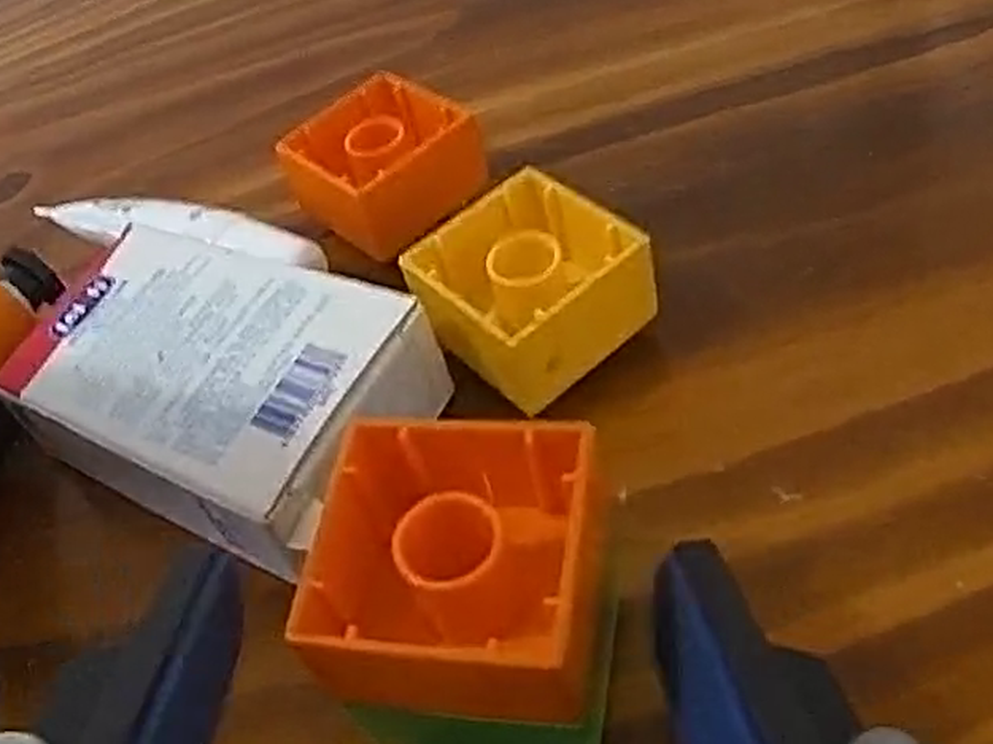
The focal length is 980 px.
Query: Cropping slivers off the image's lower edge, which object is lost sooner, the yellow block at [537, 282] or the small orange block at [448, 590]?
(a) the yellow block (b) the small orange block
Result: b
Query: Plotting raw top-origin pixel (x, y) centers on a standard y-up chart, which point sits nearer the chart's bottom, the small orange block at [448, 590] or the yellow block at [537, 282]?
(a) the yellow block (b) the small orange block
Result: a
